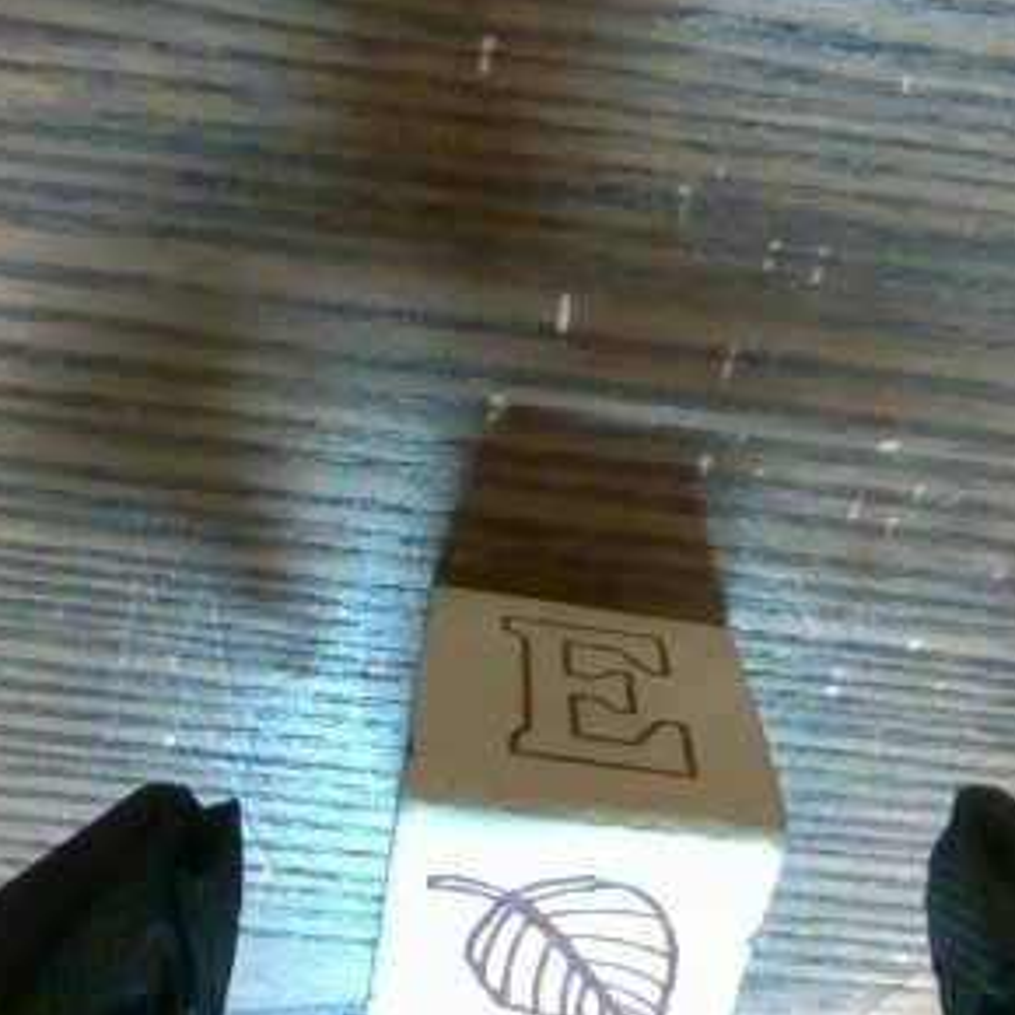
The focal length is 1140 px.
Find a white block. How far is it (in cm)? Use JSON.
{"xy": [589, 838], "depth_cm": 8.4}
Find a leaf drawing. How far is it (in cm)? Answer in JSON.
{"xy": [575, 943], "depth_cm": 8.7}
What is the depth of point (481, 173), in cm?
9.6
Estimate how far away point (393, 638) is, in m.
0.114
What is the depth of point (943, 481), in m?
0.108
